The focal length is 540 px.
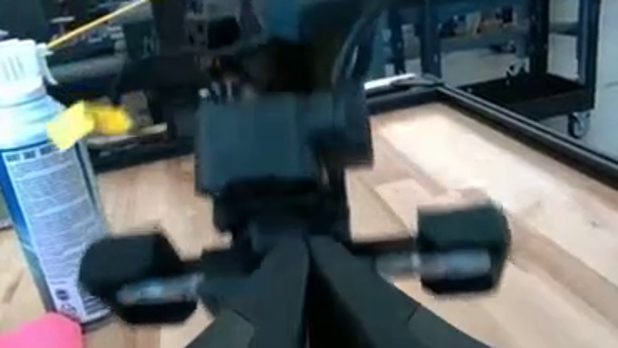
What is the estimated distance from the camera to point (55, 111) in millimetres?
367

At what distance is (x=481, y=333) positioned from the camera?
0.35 m

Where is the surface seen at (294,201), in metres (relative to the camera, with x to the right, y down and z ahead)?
(-0.006, 0.011, 0.212)

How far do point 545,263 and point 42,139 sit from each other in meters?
0.37

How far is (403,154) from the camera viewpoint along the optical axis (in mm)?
647

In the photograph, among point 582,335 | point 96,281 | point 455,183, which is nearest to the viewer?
point 96,281

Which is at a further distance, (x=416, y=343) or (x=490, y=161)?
(x=490, y=161)

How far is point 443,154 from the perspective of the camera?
632mm

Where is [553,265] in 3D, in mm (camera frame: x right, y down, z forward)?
(177, 66, 412)

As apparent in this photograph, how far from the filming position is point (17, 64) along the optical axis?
0.35 m

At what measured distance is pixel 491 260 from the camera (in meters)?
0.22

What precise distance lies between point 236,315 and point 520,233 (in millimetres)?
429

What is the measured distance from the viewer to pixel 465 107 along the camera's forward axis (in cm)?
75.0

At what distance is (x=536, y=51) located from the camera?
2.88 m

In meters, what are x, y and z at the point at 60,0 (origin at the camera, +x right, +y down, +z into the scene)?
(-1.839, -1.283, 3.828)

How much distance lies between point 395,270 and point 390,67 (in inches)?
108.05

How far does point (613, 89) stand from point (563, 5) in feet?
1.84

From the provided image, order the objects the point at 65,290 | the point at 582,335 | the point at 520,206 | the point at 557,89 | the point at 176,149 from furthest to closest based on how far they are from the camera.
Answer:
the point at 557,89 → the point at 176,149 → the point at 520,206 → the point at 65,290 → the point at 582,335

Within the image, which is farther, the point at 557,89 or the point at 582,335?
the point at 557,89

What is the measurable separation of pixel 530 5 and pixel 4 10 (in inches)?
136.99

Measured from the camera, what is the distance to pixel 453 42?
9.608 ft

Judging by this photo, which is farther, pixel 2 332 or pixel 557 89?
pixel 557 89

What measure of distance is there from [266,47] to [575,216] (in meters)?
0.35
